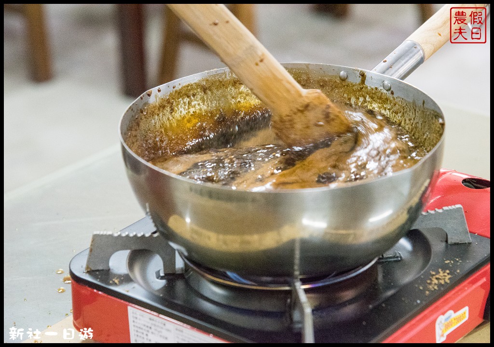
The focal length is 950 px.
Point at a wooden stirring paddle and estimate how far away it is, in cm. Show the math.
Pixel: (266, 76)
Edge pixels: (168, 4), (328, 137)
Apparent size = √((328 − 168)² + (137 − 4)²) = 208 px
Physical size ≈ 13.1 cm
Distance from the camera = focal length × physical size ÷ apparent size = 950 × 13.1 ÷ 208 = 59.8 cm
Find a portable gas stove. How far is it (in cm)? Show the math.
Pixel: (295, 306)
Edge pixels: (73, 306), (488, 270)
Apparent size = √((488 − 73)² + (306 − 270)²) = 417 px
Physical size ≈ 26.2 cm
Distance from the camera = focal length × physical size ÷ apparent size = 950 × 26.2 ÷ 417 = 59.7 cm
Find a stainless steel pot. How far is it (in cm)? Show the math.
Pixel: (292, 211)
Edge pixels: (146, 211), (443, 135)
Apparent size = √((443 − 146)² + (211 − 135)²) = 307 px
Physical size ≈ 17.7 cm
Distance from the camera = focal length × physical size ÷ apparent size = 950 × 17.7 ÷ 307 = 54.8 cm
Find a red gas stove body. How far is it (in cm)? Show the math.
Pixel: (417, 329)
Edge pixels: (76, 326), (488, 264)
Apparent size = √((488 − 76)² + (326 − 264)²) = 417 px
Physical size ≈ 26.5 cm
Distance from the camera = focal length × physical size ÷ apparent size = 950 × 26.5 ÷ 417 = 60.4 cm
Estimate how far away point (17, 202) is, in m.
0.789
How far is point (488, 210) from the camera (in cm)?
67.0
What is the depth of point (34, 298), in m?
0.663
